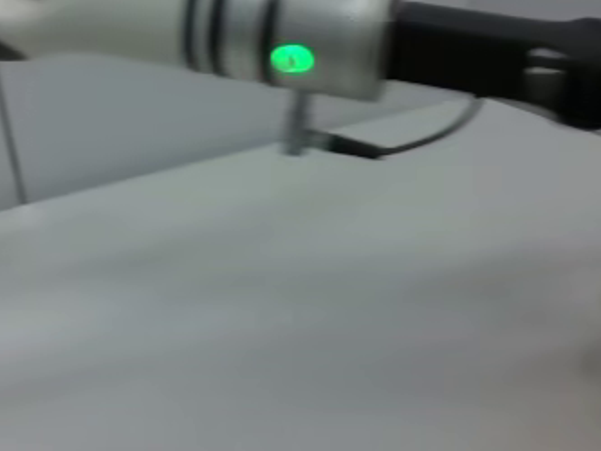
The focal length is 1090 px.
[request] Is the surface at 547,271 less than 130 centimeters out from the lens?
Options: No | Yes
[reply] Yes
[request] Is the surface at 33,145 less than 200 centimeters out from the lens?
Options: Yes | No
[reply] Yes
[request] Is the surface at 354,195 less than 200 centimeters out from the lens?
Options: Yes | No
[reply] Yes
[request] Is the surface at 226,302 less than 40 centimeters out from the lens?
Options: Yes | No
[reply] No
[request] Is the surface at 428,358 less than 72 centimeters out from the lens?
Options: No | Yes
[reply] Yes
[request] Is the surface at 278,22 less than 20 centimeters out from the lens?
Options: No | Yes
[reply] No
